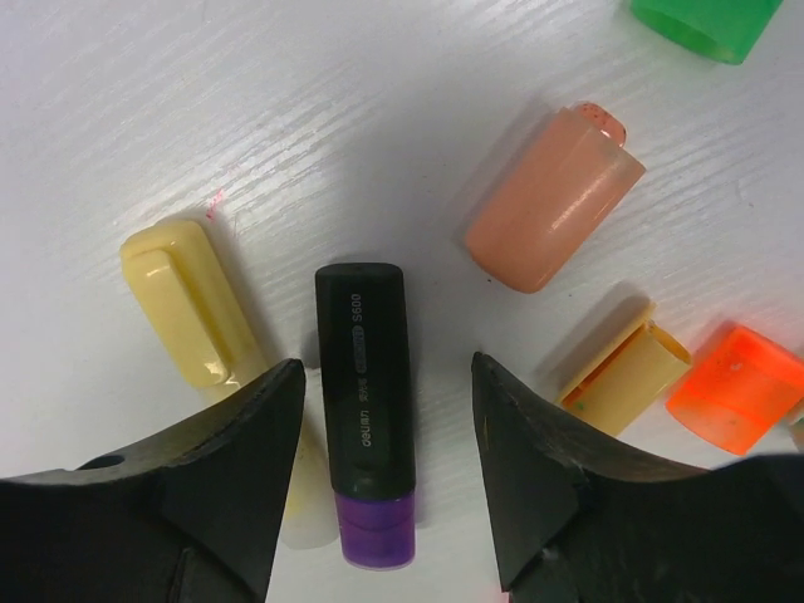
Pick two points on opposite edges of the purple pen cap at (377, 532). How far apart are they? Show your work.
True span ≈ 2.5 cm
Edges: (341, 532), (415, 532)
Span in the image = 415 − 341 = 74 px
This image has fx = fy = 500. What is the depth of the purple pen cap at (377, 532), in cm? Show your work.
Distance from the camera = focal length × true span ÷ span in the image = 500 × 2.5 ÷ 74 = 16.9 cm
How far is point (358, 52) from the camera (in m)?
0.116
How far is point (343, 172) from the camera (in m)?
0.128
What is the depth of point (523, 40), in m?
0.112
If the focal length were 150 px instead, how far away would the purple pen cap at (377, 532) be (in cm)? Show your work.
Distance from the camera = focal length × true span ÷ span in the image = 150 × 2.5 ÷ 74 = 5.1 cm
